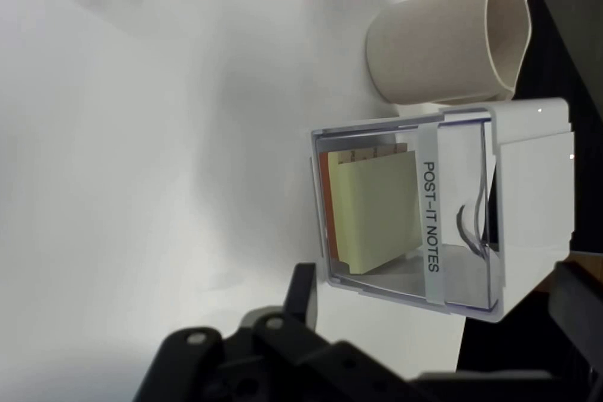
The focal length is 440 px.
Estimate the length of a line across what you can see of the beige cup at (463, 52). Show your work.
Real size ≈ 12.1 cm
Endpoints: (366, 52), (525, 52)
Size in the image = 525 - 366 = 159 px
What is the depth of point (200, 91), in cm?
24.4
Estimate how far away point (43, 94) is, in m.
0.190
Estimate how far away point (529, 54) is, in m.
2.413
